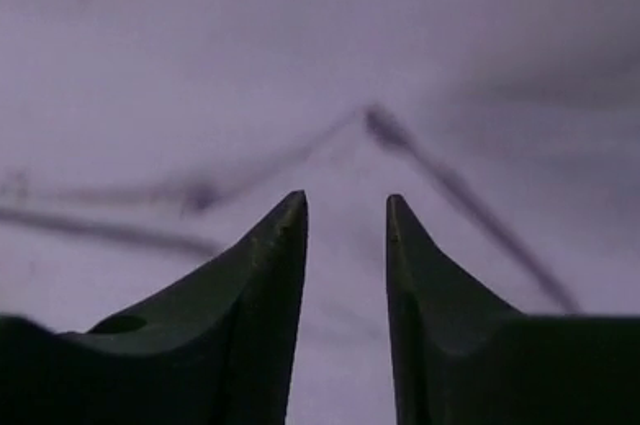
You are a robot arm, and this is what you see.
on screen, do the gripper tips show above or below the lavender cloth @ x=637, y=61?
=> below
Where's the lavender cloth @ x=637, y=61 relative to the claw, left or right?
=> right
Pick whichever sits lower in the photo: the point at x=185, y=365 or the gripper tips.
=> the point at x=185, y=365
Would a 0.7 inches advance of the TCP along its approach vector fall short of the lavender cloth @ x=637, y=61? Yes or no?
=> yes
